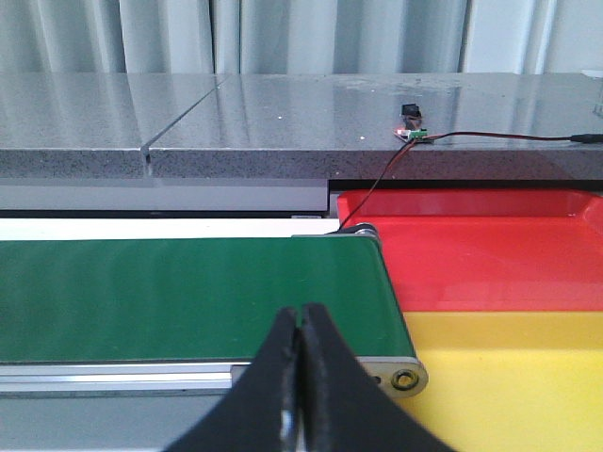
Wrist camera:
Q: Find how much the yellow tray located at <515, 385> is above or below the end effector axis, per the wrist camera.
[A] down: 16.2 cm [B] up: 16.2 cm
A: A
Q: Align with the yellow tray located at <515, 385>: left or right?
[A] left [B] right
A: B
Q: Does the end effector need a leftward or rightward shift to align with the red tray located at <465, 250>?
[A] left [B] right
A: B
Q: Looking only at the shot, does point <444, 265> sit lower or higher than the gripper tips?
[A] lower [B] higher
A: B
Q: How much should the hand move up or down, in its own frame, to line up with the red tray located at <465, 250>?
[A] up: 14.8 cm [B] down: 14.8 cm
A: B
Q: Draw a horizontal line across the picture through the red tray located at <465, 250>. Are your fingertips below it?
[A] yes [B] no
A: A
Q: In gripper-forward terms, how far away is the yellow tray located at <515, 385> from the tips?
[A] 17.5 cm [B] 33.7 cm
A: A
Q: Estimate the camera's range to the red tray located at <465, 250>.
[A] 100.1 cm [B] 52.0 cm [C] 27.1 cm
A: B
